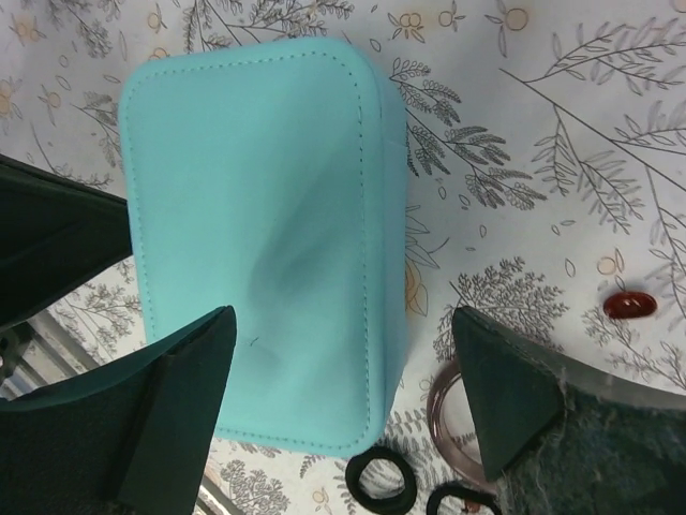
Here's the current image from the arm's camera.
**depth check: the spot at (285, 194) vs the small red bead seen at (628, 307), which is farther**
The small red bead seen at (628, 307).

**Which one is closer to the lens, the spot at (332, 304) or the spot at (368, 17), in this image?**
The spot at (332, 304).

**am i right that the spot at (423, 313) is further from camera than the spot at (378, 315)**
Yes.

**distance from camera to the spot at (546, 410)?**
~0.080 m.

